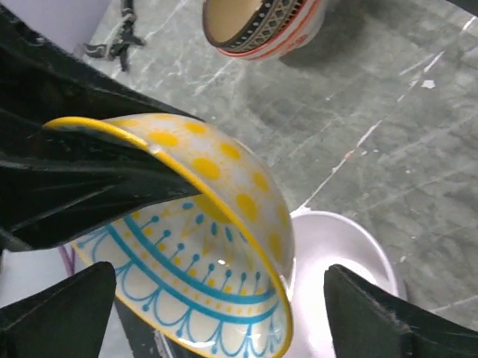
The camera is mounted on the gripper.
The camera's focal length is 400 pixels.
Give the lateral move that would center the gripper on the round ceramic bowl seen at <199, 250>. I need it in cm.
Left: 1.2 cm

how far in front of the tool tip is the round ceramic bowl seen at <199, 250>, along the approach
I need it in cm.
3.6 cm

